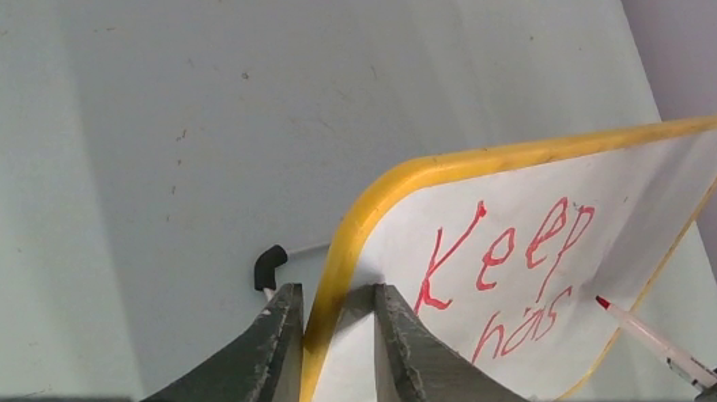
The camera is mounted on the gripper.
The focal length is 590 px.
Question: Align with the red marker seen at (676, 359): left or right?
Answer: Confirmed: right.

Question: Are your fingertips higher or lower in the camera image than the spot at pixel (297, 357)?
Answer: The fingertips are higher in the camera image.

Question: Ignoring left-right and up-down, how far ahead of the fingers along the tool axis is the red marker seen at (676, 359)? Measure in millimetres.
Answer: About 35 millimetres along the axis.

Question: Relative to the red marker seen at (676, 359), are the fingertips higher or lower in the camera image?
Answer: The fingertips are higher in the camera image.

